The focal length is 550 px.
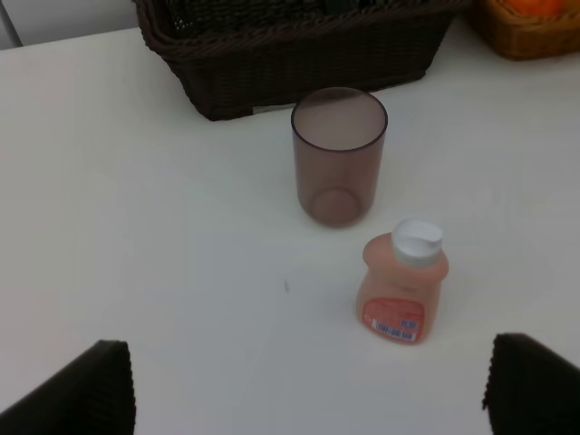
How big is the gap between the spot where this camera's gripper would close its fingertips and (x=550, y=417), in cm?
4.9

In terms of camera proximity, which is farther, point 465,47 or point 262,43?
point 465,47

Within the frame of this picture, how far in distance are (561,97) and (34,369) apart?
0.532m

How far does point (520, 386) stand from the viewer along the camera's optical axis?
10.7cm

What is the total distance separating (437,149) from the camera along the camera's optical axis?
1.692 feet

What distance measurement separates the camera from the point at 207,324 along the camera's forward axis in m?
0.408

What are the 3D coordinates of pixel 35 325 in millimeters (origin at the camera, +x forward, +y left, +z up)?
(412, 192, -78)

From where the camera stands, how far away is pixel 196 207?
0.480 meters

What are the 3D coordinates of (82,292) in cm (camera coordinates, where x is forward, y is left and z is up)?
(42.9, 16.4, -5.5)

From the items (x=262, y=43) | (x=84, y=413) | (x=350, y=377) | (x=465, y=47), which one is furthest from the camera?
(x=465, y=47)

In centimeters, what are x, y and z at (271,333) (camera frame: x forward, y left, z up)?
(40.2, 1.7, -8.3)

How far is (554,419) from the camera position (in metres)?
0.096

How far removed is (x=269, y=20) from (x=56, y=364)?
0.432 m

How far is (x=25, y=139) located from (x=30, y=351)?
0.769ft

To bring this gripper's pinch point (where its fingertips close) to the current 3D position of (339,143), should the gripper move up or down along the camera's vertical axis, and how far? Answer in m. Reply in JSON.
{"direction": "up", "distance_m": 0.090}

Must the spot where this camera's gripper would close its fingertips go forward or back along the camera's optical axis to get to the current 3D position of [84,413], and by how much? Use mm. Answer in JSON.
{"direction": "back", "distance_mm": 26}

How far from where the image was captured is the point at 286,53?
18.91 inches

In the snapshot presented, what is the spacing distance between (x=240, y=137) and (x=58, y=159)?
0.172 meters

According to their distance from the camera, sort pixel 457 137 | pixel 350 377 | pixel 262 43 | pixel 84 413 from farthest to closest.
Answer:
pixel 457 137, pixel 262 43, pixel 350 377, pixel 84 413

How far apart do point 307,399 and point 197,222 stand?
0.179 meters

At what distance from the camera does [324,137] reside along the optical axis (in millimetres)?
422

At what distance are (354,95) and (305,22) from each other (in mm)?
99

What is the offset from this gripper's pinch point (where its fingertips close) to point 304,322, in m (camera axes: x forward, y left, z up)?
(0.284, -0.003, -0.045)

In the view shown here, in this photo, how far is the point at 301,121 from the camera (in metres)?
0.406

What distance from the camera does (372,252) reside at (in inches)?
13.51

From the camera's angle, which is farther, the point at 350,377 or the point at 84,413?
the point at 350,377

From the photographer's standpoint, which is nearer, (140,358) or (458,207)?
(140,358)
